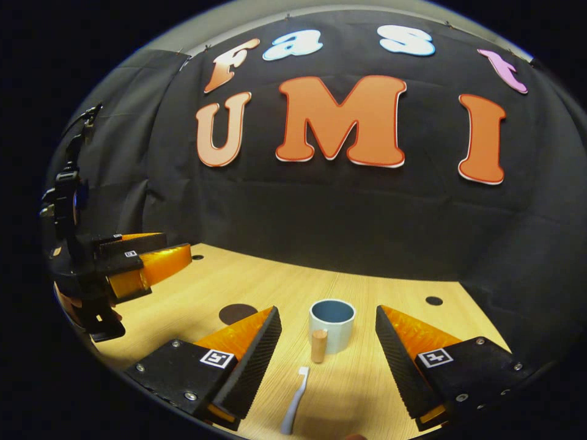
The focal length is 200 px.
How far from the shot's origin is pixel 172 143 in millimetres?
790

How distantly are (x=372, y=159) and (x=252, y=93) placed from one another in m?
0.49

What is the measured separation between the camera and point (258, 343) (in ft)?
0.29

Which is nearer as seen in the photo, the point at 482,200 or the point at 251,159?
the point at 482,200

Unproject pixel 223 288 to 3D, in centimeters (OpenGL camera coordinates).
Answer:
(-19.4, -20.2, -47.7)

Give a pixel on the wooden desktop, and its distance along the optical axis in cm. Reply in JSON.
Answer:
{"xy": [252, 284], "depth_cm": 51.0}

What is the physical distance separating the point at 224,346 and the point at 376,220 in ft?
1.79

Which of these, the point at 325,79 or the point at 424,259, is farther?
the point at 424,259

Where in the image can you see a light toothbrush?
[295,400]

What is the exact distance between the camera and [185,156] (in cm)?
81.6

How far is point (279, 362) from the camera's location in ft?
0.76

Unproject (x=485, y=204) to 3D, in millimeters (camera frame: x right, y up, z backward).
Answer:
(547, 59, -361)

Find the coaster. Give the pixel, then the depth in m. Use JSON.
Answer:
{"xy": [238, 313], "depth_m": 0.367}

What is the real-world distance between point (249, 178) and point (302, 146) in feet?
0.77

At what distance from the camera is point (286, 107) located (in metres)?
0.52

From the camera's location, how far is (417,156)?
1.386 ft

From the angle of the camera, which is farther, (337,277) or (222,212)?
(222,212)

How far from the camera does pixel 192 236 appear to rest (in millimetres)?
885

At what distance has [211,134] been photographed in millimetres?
681

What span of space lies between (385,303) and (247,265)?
1.487 feet

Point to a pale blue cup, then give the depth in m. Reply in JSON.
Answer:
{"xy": [332, 327], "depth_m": 0.236}

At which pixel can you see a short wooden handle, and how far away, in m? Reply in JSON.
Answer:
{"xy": [318, 346], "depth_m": 0.216}
